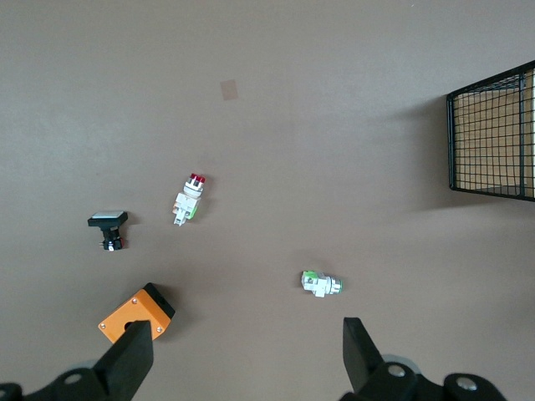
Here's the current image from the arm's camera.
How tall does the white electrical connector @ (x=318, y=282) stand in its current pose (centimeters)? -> ~3.4 cm
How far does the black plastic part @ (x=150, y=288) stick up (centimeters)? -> ~2.1 cm
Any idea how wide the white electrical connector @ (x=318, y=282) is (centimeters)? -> ~3.6 cm
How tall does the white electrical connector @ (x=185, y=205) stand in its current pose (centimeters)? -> ~3.3 cm
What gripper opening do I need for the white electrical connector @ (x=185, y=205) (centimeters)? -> ~3.3 cm
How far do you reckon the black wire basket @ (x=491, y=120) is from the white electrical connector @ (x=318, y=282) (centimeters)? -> ~37.8 cm
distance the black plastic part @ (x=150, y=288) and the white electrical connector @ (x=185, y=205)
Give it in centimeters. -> ~15.9 cm
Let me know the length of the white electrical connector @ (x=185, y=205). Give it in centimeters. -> ~8.3 cm
